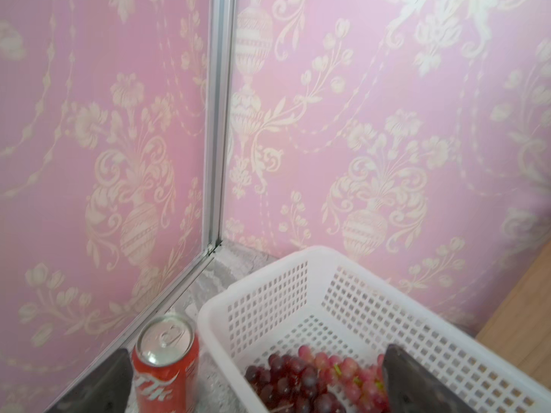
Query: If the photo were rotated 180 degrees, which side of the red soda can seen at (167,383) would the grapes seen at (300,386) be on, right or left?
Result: Left.
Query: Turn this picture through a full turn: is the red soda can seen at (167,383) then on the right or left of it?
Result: Left.
